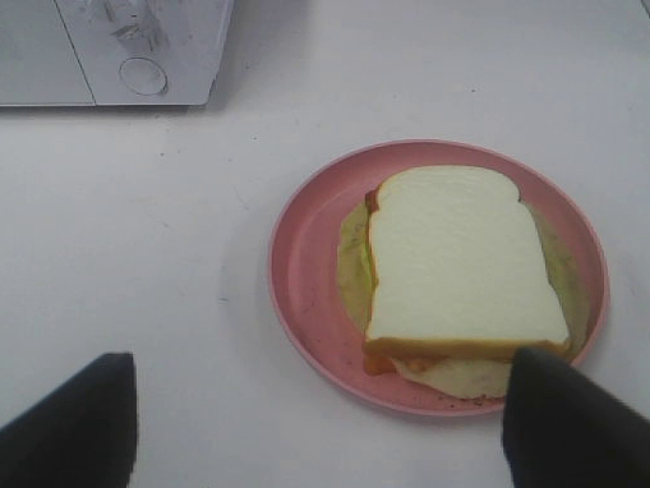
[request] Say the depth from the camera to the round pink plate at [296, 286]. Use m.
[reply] 0.417 m
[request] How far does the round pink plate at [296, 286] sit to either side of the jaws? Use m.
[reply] 0.010 m left
